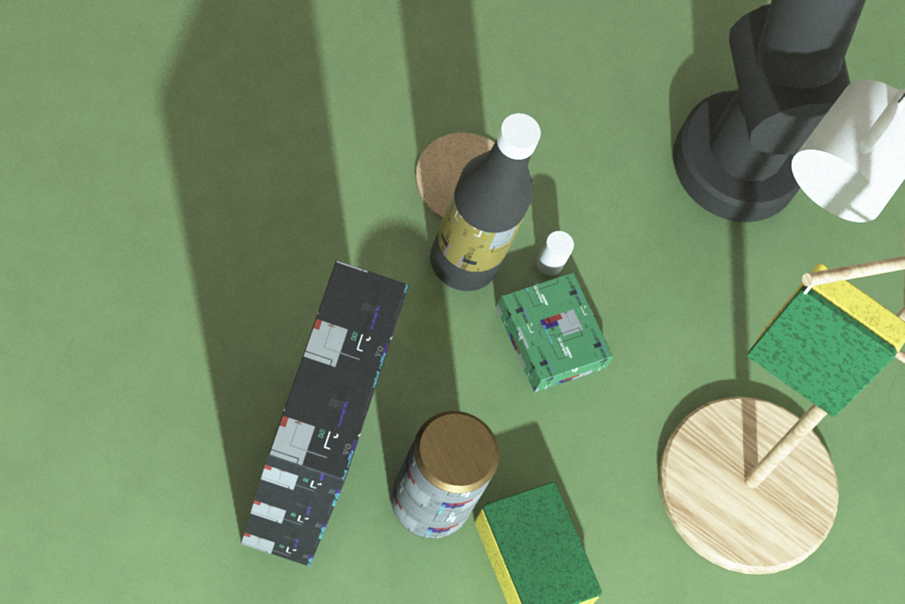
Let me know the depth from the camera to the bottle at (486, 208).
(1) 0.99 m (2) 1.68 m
2

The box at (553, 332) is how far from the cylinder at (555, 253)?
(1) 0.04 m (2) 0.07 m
2

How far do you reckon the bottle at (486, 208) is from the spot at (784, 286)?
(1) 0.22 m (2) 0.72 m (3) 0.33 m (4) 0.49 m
3

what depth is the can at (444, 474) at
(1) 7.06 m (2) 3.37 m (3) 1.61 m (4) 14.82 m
3

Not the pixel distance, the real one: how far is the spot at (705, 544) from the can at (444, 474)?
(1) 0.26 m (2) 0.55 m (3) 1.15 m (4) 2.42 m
1

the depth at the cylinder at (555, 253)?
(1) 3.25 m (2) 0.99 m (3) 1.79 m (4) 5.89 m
3

